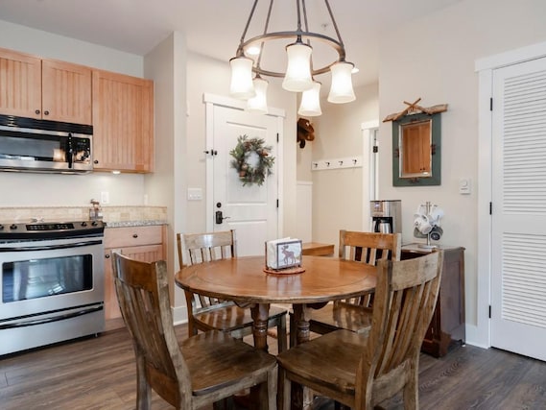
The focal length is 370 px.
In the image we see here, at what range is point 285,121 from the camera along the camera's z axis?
4710mm

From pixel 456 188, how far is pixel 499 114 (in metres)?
0.61

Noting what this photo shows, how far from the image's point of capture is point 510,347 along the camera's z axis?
2.61 metres

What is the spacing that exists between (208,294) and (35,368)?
6.08 ft

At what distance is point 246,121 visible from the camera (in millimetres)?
4267

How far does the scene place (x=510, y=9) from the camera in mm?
2589

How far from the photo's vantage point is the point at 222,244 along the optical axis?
242 centimetres

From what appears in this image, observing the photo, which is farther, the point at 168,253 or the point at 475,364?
the point at 168,253

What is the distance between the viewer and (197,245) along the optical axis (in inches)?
91.0

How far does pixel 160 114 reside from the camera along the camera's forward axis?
143 inches

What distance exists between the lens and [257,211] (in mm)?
4376

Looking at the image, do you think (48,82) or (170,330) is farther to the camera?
(48,82)

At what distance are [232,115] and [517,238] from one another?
2.96 metres

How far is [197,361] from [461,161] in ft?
8.03

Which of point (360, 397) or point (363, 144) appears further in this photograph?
point (363, 144)

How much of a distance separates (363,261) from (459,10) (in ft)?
6.99

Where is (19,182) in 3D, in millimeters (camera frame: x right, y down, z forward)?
(-2258, -196, 3269)

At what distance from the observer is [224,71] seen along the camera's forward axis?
4.10m

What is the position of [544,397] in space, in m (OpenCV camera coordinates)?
(1.52, 1.07, 2.04)

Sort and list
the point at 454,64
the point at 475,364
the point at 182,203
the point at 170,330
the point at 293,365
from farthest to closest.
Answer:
1. the point at 182,203
2. the point at 454,64
3. the point at 475,364
4. the point at 293,365
5. the point at 170,330

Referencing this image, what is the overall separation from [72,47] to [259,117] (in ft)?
6.63

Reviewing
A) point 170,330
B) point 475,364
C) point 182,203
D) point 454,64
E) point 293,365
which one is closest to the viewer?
point 170,330

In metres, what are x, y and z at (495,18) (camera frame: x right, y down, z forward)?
(1.62, -1.36, 2.66)
